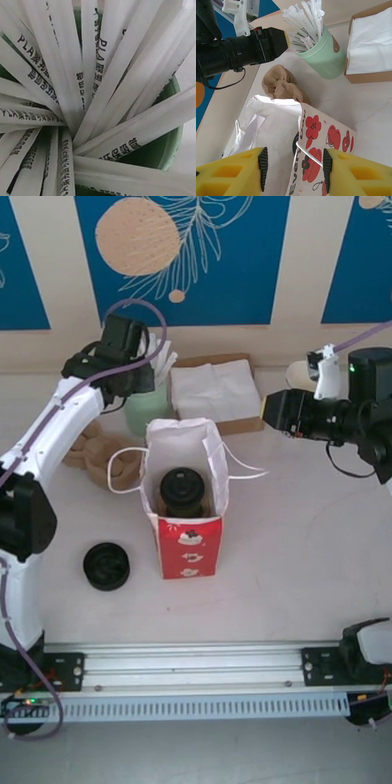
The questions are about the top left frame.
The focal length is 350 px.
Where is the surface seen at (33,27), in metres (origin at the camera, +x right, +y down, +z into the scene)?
(-0.030, -0.032, 0.160)

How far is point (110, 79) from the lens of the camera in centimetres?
18.5

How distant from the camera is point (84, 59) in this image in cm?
18.8

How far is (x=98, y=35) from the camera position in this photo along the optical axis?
182 millimetres

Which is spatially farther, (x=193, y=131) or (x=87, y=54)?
(x=193, y=131)

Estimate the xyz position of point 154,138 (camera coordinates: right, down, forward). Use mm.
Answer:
(28, 20, 172)

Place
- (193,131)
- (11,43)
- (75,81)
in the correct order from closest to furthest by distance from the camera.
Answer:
1. (11,43)
2. (75,81)
3. (193,131)

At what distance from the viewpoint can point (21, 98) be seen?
0.594 feet

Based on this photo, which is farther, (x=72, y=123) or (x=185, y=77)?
(x=185, y=77)

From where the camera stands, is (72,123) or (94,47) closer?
(94,47)

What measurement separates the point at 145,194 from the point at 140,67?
0.200 ft

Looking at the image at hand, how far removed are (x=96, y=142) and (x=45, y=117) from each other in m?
0.03

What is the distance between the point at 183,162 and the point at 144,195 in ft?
0.47

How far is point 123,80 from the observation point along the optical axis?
18.1 cm

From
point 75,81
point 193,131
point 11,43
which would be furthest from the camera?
point 193,131

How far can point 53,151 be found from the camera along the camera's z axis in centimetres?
17.8

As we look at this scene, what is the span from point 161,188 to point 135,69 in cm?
6.2

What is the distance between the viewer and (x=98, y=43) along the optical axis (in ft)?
0.60

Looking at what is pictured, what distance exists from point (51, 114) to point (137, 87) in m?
0.06

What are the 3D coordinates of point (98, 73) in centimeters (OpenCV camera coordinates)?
(0.0, -1.4, 19.2)

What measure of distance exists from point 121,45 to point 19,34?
5.0cm

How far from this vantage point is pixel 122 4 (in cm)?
16.0

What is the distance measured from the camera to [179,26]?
0.15 meters
